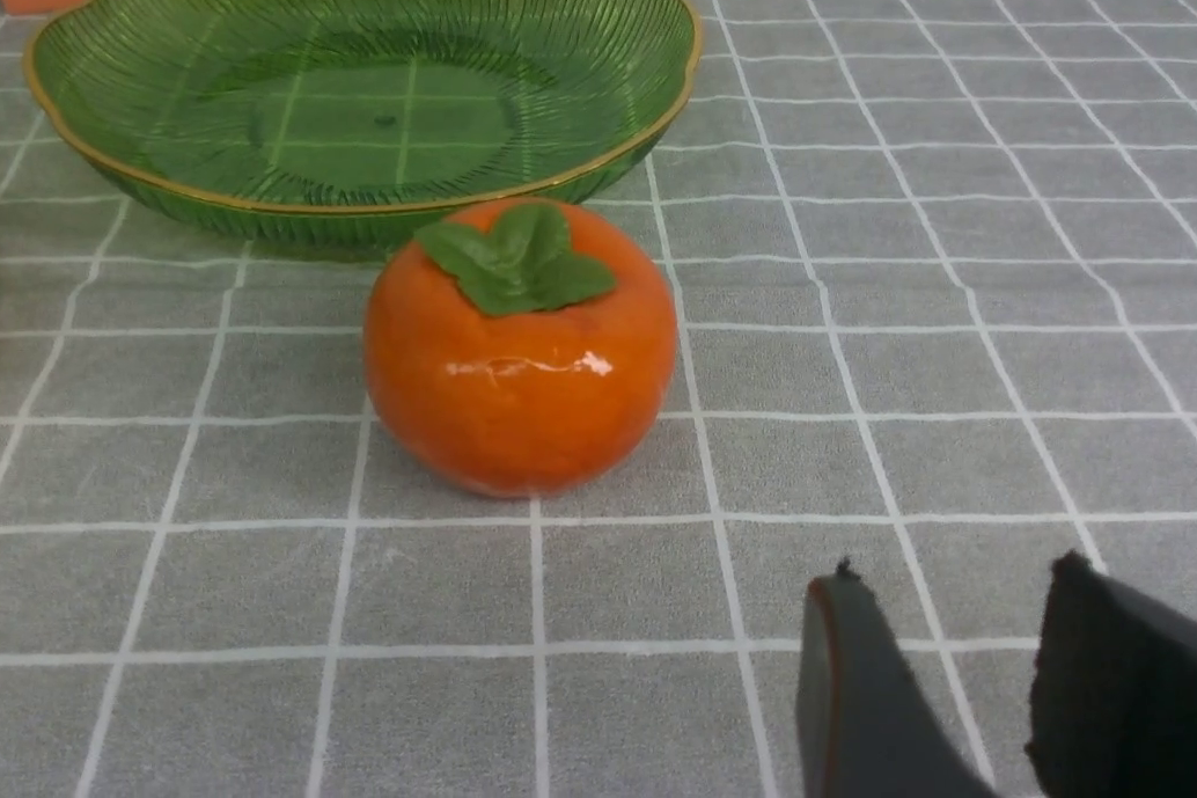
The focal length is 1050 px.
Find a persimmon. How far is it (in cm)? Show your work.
Position in the image: (519, 330)
Endpoints: (364, 348), (676, 348)
Apparent size = 676 − 364 = 312 px
Physical size ≈ 7.8 cm
Depth = focal length × physical size ÷ apparent size = 1050 × 7.8 ÷ 312 = 26.2 cm
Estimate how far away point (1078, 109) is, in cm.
44.4
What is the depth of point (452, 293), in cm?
25.3
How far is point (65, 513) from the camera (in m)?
0.275
